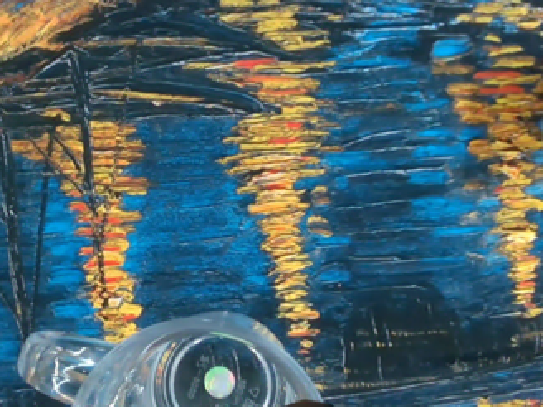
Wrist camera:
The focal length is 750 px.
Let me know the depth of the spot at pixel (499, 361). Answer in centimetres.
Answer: The spot at pixel (499, 361) sits about 47.3 cm away.
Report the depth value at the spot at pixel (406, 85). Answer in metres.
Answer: Approximately 0.467 m.
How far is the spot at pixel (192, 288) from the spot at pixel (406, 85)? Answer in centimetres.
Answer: ~18.1 cm
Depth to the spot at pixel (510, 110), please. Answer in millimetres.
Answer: Around 471 mm.
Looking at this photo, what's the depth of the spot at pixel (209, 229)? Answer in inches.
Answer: I'd estimate 18.2 in.
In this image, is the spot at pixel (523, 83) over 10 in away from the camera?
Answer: Yes
